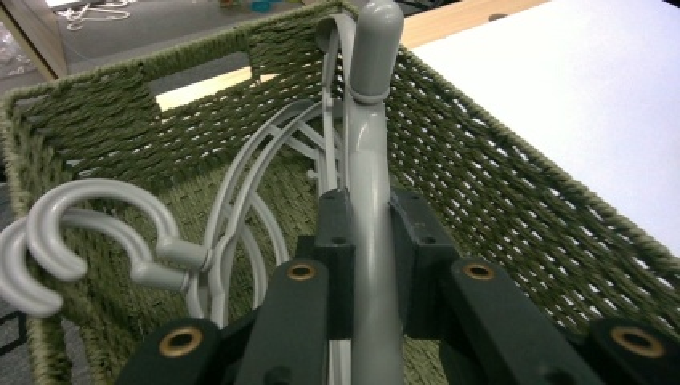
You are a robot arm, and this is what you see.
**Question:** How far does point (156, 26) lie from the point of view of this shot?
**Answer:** 1.634 meters

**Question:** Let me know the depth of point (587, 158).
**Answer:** 0.364 meters

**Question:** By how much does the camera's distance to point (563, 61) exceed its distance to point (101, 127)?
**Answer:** 0.205 meters

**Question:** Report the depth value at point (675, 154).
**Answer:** 0.371 meters

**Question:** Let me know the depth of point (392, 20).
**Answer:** 0.095 meters

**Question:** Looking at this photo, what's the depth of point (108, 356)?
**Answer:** 0.180 meters

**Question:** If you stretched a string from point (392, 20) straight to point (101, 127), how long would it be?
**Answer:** 0.250 meters

